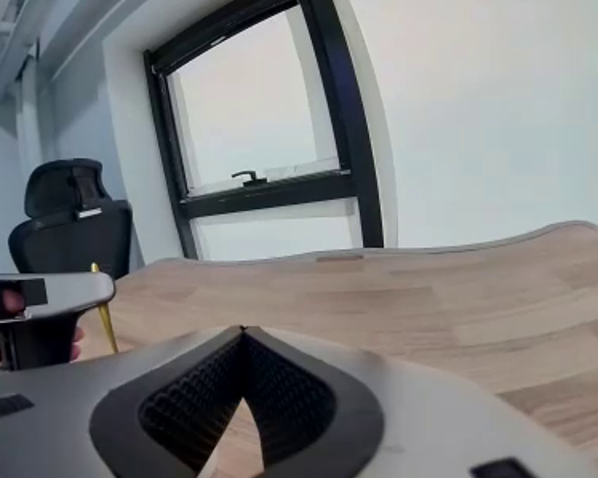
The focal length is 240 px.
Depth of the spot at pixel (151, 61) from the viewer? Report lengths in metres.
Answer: It's 0.861m away.
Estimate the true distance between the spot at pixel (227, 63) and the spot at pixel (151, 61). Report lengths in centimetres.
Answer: Estimated: 44.5cm.
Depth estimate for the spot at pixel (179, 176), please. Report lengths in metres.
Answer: Maybe 1.042m.
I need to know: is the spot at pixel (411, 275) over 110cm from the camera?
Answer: no
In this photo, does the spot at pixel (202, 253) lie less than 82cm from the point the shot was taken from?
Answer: no
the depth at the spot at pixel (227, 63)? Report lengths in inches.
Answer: 33.4in.
